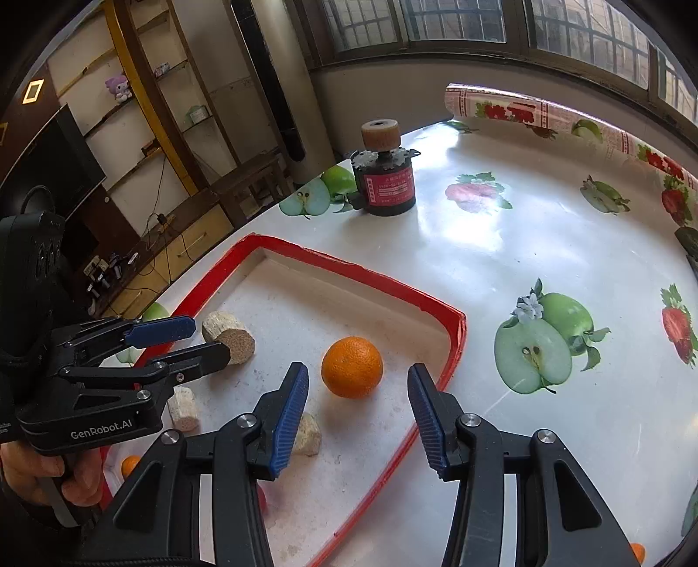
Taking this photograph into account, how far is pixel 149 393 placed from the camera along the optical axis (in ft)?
0.282

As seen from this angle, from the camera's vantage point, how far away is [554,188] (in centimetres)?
23.6

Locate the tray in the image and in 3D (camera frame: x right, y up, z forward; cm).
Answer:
(454, 336), at (5.7, -2.1, 14.6)

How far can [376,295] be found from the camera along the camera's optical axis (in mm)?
185

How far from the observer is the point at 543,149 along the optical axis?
11.26 inches

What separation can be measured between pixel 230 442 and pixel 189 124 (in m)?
2.009

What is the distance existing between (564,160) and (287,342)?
44.2 cm

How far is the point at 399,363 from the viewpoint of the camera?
0.536 feet

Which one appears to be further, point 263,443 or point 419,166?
point 419,166

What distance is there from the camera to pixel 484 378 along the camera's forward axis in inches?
5.76

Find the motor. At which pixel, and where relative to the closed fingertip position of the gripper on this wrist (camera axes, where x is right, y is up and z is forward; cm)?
(386, 186), offset (2.7, 14.1, 10.1)

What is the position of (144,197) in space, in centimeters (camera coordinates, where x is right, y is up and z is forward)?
(-148.7, 72.4, 134.7)

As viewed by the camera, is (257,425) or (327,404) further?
(327,404)

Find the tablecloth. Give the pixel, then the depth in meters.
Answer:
(545, 244), 0.193 meters

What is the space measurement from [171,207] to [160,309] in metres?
1.881

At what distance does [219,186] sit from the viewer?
1.236 metres

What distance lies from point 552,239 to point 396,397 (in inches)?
7.81

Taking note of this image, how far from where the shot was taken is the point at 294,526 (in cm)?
11.3

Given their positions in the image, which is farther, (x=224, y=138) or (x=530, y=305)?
(x=224, y=138)

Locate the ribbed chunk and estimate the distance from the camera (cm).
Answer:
(229, 334), 16.8 cm

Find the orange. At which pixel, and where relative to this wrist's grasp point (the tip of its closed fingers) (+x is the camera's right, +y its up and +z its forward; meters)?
(352, 367), offset (-0.003, 0.001, 0.009)

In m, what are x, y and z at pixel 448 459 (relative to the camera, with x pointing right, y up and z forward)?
(0.027, -0.047, 0.065)
